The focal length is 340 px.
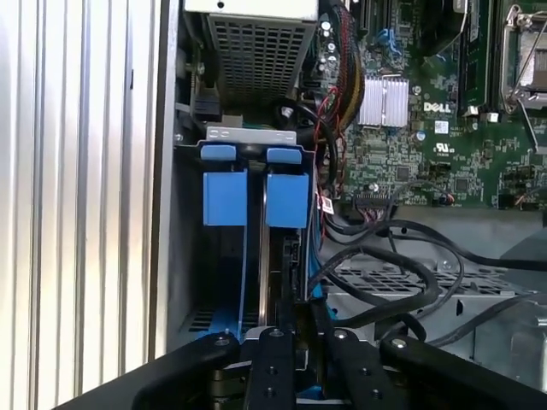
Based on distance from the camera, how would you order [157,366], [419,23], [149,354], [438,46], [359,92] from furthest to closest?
[419,23] > [438,46] > [359,92] > [149,354] > [157,366]

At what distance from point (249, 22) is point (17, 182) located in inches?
10.35

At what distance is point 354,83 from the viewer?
0.783ft

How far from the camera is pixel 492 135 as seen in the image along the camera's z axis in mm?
322

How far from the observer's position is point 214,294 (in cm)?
27.6

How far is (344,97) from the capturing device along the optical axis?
242mm

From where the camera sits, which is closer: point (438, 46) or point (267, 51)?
point (267, 51)

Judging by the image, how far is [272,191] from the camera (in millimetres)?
167

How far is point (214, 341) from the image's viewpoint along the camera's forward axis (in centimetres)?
10.3

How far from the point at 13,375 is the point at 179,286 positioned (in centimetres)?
22.9

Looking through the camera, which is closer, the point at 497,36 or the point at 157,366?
the point at 157,366

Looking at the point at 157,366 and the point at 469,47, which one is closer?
the point at 157,366

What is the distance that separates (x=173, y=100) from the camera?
0.501ft

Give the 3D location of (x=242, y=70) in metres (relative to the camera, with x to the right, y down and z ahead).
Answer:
(-0.020, -0.091, 0.220)

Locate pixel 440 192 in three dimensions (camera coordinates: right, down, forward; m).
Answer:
(0.158, -0.016, 0.318)

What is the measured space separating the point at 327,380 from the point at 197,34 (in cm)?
16.9

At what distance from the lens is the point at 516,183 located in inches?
12.81

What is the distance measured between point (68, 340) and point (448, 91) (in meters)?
0.415

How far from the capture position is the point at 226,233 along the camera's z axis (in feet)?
0.982

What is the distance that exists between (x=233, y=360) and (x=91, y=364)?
269 millimetres

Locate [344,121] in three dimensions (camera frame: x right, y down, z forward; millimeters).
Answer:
(53, -65, 250)

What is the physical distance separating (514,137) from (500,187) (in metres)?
0.051

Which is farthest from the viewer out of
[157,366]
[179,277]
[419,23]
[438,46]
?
[419,23]
